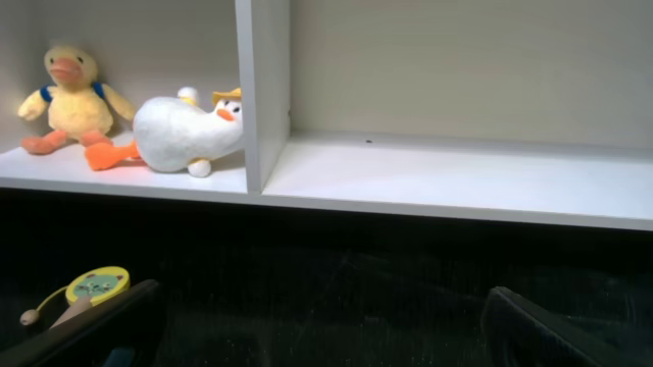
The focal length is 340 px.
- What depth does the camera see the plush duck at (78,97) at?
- 382 mm
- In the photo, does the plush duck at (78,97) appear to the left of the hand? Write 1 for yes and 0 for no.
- 1
